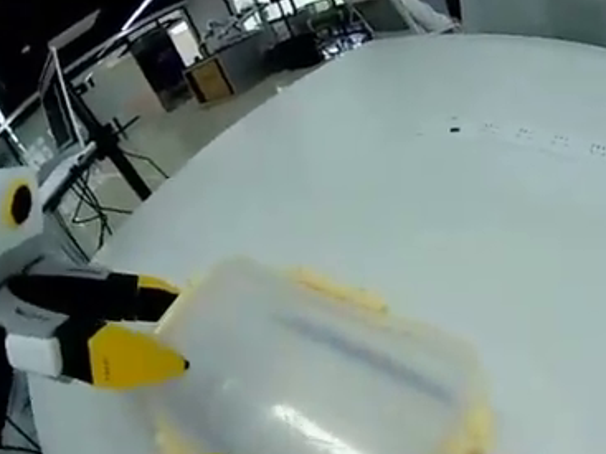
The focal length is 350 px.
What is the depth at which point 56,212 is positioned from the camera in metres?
0.856

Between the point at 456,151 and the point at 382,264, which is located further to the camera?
the point at 456,151

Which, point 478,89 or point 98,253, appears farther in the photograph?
point 98,253

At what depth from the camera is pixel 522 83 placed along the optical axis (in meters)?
0.439

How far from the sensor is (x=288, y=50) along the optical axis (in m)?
4.496

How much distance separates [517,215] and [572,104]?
0.272m

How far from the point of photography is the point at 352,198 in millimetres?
344

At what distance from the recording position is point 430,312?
213 millimetres

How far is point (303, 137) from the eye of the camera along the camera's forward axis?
51.6 centimetres

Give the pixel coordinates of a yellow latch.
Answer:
(337, 293)

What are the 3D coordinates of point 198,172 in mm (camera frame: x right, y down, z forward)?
(-184, -101, 596)

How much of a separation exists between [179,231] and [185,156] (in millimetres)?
3105

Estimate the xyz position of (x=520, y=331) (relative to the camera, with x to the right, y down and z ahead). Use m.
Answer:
(0.133, 0.060, 0.175)

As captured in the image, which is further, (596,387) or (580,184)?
(580,184)

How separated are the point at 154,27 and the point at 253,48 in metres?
2.169

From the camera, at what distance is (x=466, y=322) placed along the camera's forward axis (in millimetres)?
196

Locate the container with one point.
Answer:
[316,408]

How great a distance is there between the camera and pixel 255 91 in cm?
430.2

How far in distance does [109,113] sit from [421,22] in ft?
17.763
